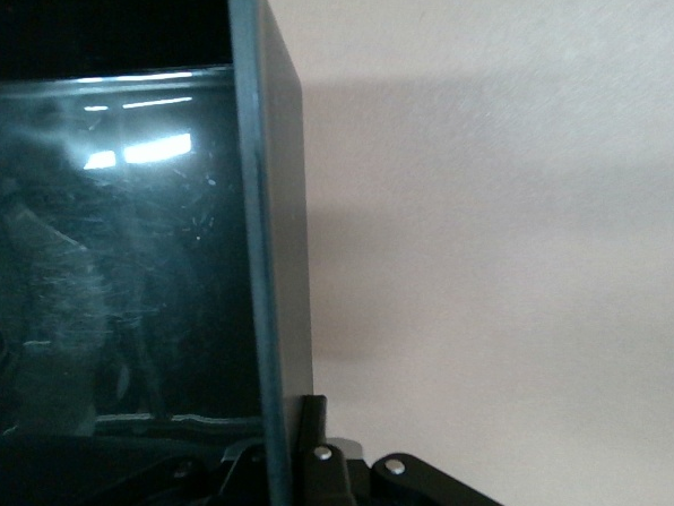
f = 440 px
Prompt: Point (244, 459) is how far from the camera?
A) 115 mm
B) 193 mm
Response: A)

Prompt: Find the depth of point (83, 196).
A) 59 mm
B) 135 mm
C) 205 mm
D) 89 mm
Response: C)

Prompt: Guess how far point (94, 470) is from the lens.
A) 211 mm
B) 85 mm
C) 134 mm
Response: A)

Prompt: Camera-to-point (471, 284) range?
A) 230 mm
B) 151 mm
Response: A)

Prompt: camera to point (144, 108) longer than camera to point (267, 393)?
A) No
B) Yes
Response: B)

